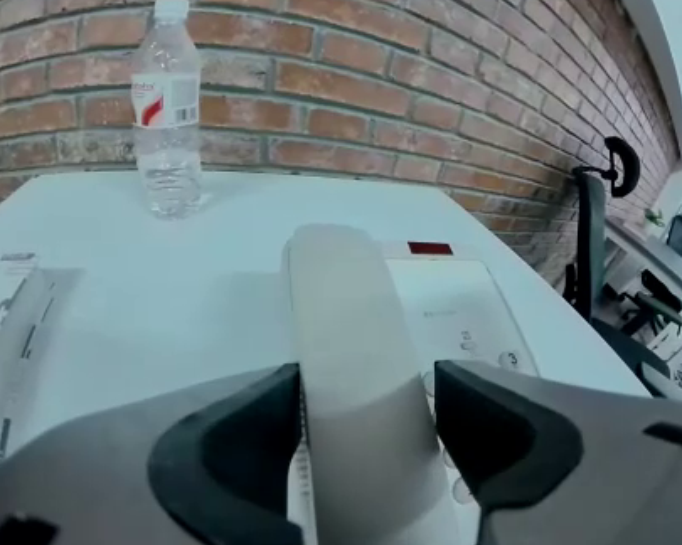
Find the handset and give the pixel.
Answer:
(346, 335)

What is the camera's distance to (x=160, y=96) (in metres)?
0.177

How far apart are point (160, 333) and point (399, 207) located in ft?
1.215

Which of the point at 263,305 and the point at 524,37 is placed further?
the point at 524,37

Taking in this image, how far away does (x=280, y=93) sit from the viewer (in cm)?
33.5

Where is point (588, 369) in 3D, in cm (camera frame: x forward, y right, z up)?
(20.1, 26.8, -11.8)

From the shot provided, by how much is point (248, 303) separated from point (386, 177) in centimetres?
38.6

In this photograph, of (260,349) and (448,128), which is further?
(448,128)

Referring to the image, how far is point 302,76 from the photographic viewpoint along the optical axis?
324 mm

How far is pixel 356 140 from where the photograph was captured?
41.6 cm

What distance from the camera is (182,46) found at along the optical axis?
6.57 inches

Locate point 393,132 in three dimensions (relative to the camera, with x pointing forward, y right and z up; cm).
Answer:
(42.0, 9.3, 26.1)

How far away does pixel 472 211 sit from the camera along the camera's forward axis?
611 mm

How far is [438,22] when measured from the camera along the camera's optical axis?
0.950 ft

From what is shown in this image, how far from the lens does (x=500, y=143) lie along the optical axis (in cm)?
48.7

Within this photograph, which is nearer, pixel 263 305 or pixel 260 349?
pixel 260 349

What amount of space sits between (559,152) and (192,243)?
0.918 meters

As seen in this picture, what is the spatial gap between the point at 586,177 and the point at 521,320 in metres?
0.532
